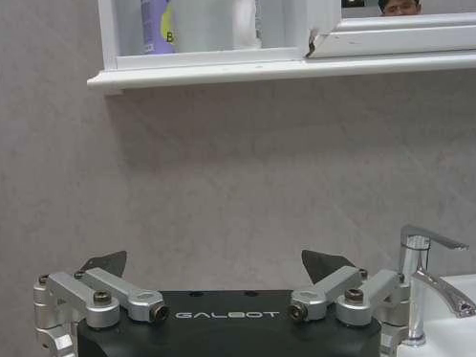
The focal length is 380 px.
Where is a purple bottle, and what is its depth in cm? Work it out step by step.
Pixel: (157, 11)
Edge pixels: (141, 13), (172, 11)
Span in pixels = √((172 − 141)² + (13 − 11)²) = 31 px
True span ≈ 4.3 cm
Distance = focal length × true span ÷ span in pixels = 380 × 4.3 ÷ 31 = 52.7 cm
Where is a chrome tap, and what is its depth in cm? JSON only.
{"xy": [416, 238], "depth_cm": 56.6}
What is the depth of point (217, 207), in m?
0.630
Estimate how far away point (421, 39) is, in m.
0.502
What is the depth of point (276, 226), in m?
0.642
